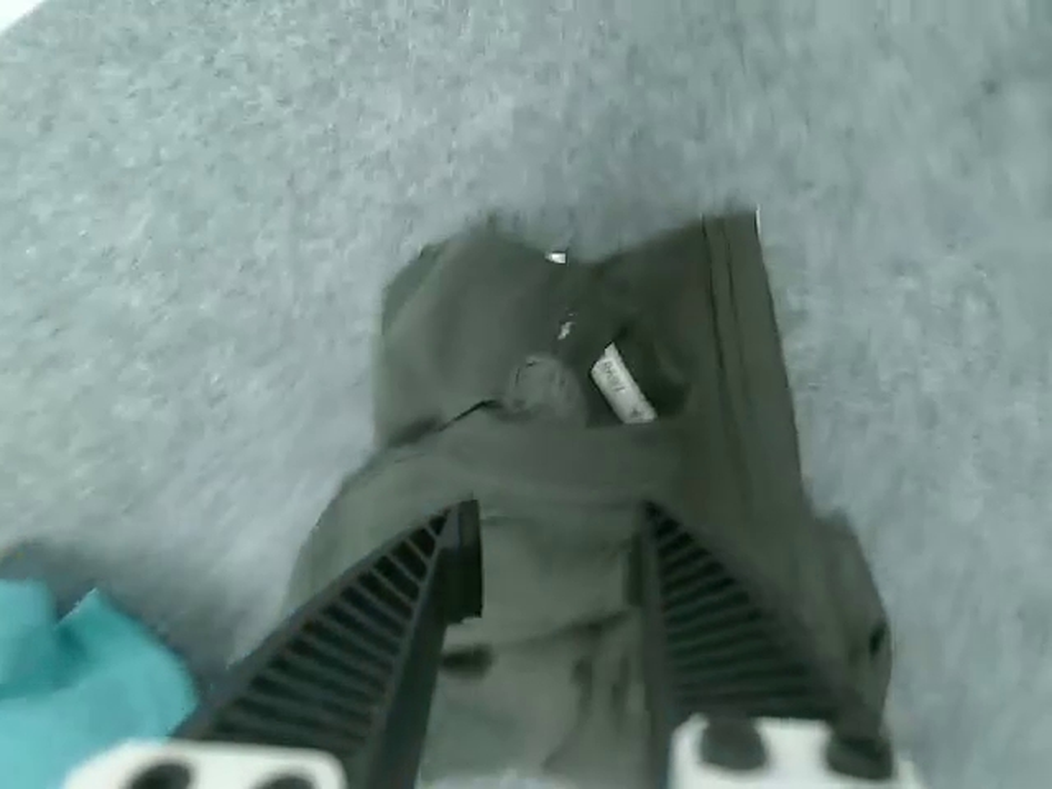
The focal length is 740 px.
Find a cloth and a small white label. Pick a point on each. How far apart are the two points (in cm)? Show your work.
Cloth: pixel (89, 682), depth ≈ 23.9 cm
Small white label: pixel (612, 377), depth ≈ 23.7 cm
Offset across the image ≈ 19.4 cm
Depth offset = 23.9 − 23.7 = 0.2 cm
Total distance = √(offset across the image² + depth offset²) = √(19.4² + 0.2²) = 19.4 cm
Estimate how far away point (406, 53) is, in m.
0.30
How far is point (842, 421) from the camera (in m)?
0.26
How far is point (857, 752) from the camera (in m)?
0.08
